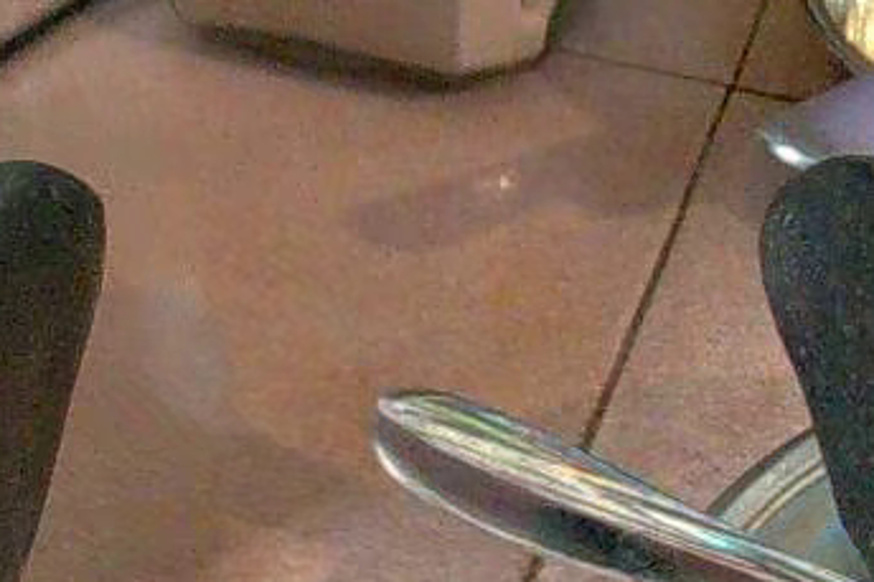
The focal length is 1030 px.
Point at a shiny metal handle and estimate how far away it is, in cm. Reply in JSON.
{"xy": [613, 507], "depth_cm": 12.4}
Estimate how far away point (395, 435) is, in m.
0.131
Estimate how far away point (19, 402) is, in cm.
7.8
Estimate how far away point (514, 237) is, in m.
0.226
